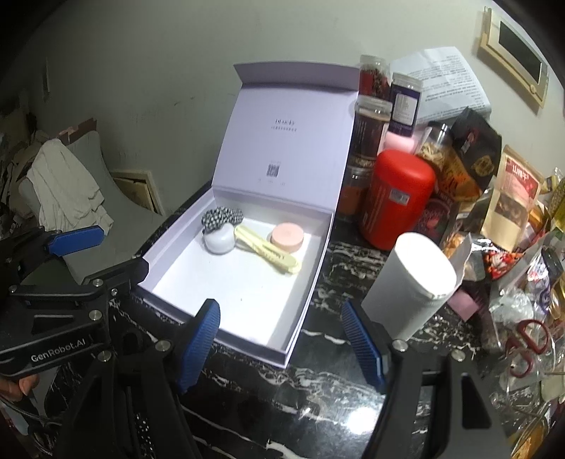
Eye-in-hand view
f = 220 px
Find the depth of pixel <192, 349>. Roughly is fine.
The range from the camera to pixel <192, 349> is 76 mm.
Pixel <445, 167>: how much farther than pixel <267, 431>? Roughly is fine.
The distance from the camera to pixel <445, 167> exceeds that to pixel <267, 431> by 103 mm.
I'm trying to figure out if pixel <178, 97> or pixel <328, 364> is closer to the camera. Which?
Comparing pixel <178, 97> with pixel <328, 364>, the nearer to the camera is pixel <328, 364>.
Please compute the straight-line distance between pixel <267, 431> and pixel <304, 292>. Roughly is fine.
Between pixel <267, 431> and pixel <304, 292>, the distance is 186 mm.
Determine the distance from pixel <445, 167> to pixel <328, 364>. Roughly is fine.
Pixel <328, 364> lies at a distance from pixel <445, 167> of about 350 mm.
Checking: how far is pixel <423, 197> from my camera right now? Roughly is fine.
The distance between the lens and pixel <423, 197> is 260 mm.
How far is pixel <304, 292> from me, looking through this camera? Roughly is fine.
The estimated depth of pixel <304, 292> from the camera is 288 mm.
